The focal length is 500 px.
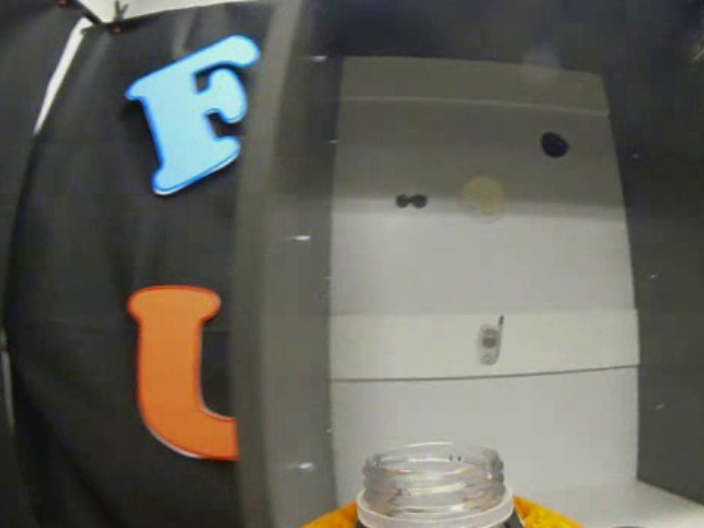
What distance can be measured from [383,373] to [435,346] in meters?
0.059

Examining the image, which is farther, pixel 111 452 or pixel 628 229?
pixel 111 452

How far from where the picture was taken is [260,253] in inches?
8.48

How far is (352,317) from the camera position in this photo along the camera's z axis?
0.474 meters

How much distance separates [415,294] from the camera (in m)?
0.478

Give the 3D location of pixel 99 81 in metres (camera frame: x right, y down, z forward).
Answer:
(-0.507, -0.394, 0.792)

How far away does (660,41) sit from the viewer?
0.369m

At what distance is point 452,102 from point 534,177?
0.138 metres

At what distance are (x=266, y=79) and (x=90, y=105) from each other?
2.434 ft

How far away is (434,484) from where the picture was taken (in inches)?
4.32

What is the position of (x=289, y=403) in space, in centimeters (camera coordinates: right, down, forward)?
(-3.6, 8.6, 25.5)

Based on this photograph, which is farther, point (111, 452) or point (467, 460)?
point (111, 452)

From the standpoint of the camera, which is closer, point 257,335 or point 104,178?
point 257,335

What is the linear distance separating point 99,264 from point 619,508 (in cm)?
78.7

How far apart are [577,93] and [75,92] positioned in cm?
86.8

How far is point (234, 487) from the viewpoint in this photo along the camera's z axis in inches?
23.94

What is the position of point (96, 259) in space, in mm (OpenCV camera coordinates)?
(-412, -13, 703)

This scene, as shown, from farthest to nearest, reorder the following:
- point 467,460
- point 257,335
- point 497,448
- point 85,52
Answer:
1. point 85,52
2. point 497,448
3. point 257,335
4. point 467,460

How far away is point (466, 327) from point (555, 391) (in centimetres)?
12.4

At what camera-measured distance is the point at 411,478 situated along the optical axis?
113 millimetres

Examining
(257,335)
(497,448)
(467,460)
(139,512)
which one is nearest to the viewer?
(467,460)

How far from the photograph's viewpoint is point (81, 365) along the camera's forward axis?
661 mm

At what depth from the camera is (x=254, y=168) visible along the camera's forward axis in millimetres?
224
